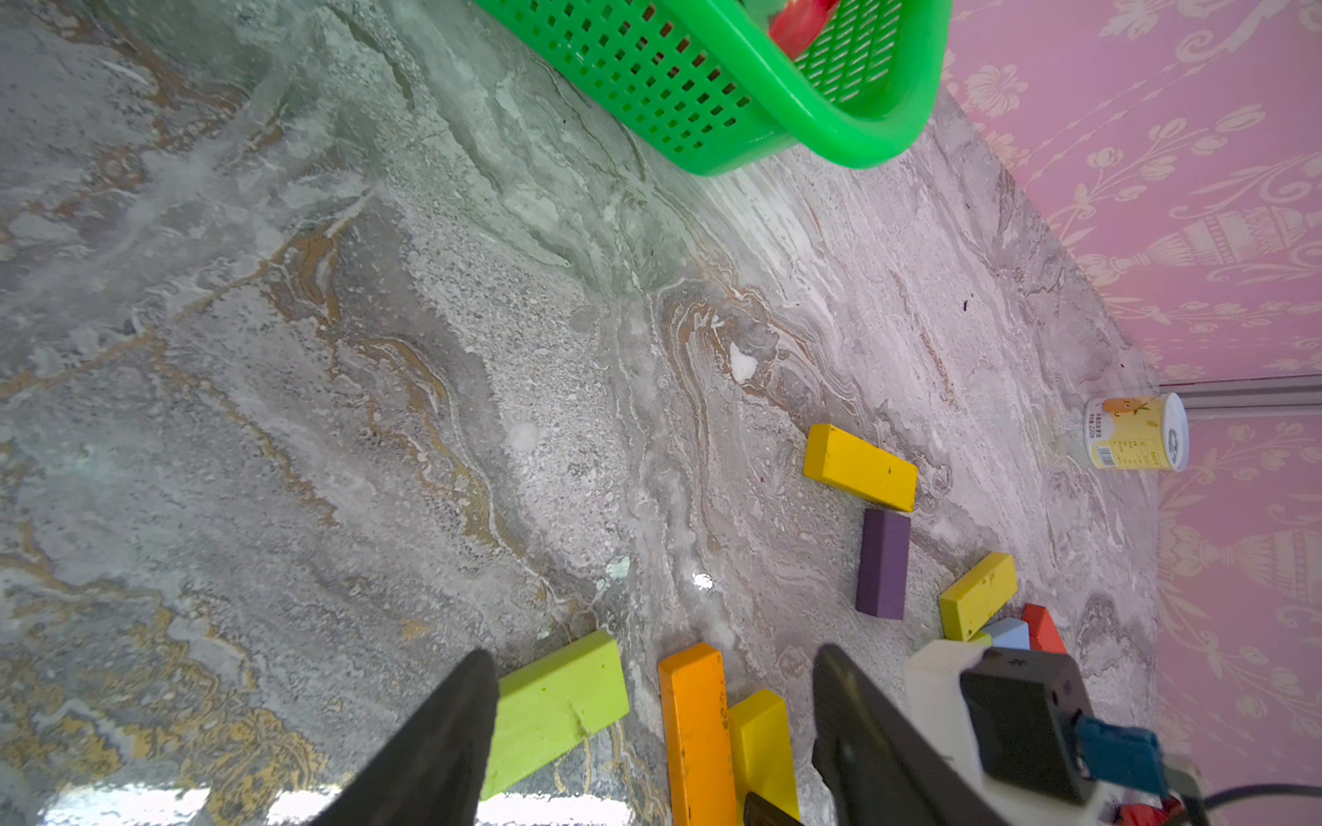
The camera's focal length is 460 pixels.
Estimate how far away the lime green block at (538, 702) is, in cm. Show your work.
Physical span ≈ 3.5 cm
Edge pixels: (517, 669), (568, 751)
Span in pixels = √((568 - 517)² + (751 - 669)²) = 97 px
Distance = focal length · physical span / span in pixels = 460 · 3.5 / 97 = 16.6 cm
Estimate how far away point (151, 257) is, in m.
0.138
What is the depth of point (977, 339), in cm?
39.6
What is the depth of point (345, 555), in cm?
15.7
